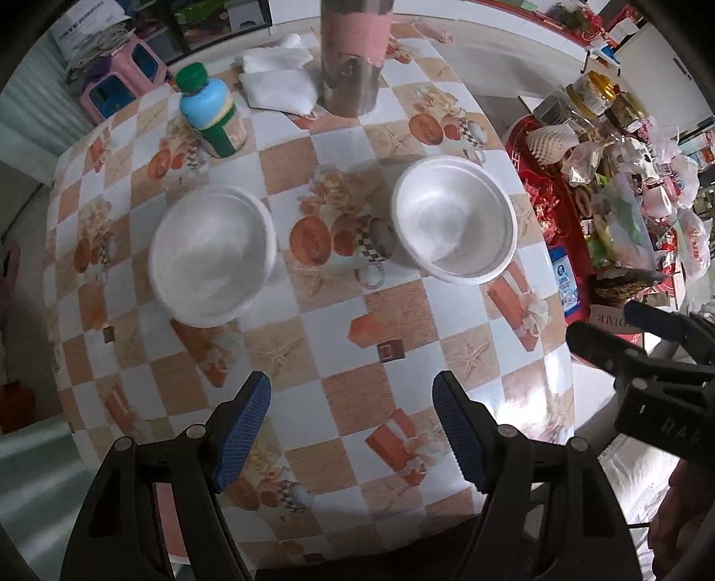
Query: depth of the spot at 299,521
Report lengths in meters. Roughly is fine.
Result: approximately 0.24m
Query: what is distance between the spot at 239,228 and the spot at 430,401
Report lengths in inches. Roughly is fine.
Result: approximately 10in
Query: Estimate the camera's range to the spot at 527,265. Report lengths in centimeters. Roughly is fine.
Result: approximately 27cm
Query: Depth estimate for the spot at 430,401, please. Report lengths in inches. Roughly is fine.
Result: approximately 10in
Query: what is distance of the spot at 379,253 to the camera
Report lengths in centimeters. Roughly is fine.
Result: approximately 27cm
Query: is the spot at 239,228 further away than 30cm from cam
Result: no
